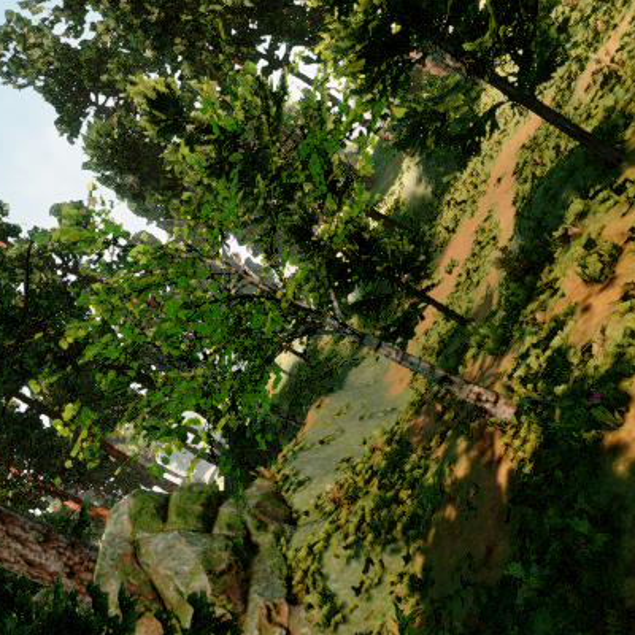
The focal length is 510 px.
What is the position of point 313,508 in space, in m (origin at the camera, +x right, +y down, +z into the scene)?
(-0.08, 5.33, 13.80)

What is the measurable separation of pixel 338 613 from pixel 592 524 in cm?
632

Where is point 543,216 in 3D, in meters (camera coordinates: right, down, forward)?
(4.54, -1.98, 10.12)

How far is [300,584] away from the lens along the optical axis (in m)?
10.4

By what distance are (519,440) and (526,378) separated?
3.19ft

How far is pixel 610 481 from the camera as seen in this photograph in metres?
4.86

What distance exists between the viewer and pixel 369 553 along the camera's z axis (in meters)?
9.70

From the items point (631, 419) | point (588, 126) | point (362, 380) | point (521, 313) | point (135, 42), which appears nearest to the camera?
point (631, 419)

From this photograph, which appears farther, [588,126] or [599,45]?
[599,45]

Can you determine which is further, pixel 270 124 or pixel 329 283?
pixel 270 124

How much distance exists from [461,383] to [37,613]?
826 inches

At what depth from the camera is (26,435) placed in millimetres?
43594

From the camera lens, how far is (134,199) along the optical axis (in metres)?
50.2

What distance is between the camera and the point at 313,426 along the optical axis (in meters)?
20.1

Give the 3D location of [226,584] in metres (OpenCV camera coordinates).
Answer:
(-1.89, 5.63, 10.42)

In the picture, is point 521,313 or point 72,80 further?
point 72,80

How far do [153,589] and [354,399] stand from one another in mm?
10956

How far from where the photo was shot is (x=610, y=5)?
49.6 feet

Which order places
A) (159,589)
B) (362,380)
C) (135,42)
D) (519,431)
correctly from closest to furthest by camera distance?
1. (519,431)
2. (159,589)
3. (362,380)
4. (135,42)

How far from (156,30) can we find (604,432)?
38174 millimetres

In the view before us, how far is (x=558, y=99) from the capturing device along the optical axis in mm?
16753

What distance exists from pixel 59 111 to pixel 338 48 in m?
49.5

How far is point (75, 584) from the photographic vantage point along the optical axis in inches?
607
